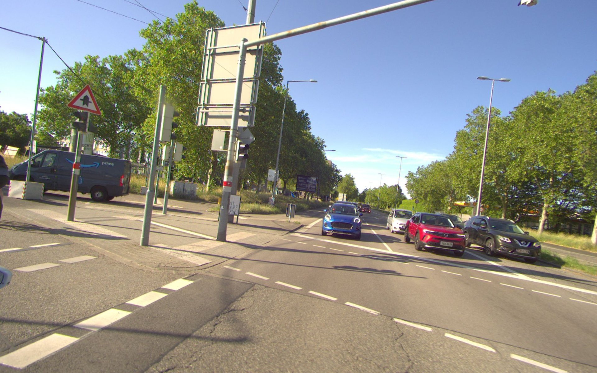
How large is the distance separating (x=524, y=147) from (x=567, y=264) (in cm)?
2383

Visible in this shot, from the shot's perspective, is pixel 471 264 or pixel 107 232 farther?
pixel 471 264

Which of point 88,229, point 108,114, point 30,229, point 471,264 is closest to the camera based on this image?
point 30,229

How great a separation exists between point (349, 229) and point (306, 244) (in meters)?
3.13

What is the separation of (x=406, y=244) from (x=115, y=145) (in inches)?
1686

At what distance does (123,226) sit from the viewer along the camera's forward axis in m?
9.17

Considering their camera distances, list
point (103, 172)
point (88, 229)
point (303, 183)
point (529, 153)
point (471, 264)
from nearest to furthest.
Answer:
point (88, 229)
point (471, 264)
point (103, 172)
point (529, 153)
point (303, 183)

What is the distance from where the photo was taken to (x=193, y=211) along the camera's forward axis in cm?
1834

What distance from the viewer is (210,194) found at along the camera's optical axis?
29.2 metres

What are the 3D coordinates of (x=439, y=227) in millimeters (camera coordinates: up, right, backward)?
(-1273, 5607, -12319)

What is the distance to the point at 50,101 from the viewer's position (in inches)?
1513

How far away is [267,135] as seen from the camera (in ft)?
102

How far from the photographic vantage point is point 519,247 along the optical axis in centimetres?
1247

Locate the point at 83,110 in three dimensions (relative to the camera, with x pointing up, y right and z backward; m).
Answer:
(2.26, -6.05, -8.58)

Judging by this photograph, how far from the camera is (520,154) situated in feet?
124

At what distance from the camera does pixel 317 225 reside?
19.3 meters

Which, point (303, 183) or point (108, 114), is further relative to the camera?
point (303, 183)

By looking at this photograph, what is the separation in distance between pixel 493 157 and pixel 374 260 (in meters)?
36.1

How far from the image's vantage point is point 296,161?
42546 millimetres

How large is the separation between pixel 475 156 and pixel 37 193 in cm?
4745

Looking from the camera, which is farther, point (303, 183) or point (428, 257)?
point (303, 183)

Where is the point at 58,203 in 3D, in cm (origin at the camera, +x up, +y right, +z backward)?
(-35, -965, -1227)

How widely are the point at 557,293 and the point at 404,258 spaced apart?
3.91 metres
